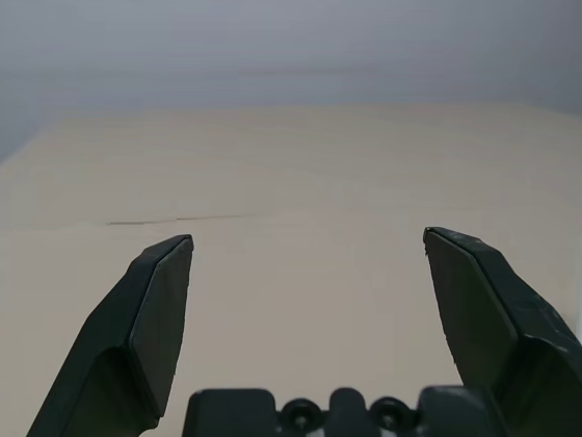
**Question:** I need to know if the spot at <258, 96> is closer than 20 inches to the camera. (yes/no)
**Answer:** No

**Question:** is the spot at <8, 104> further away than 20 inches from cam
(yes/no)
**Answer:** Yes

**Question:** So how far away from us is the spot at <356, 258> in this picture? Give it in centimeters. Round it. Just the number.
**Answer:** 37

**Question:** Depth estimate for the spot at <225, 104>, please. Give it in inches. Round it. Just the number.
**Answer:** 39

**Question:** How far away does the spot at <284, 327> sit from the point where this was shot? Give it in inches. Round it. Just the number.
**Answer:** 11

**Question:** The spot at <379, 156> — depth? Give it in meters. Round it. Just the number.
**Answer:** 0.65

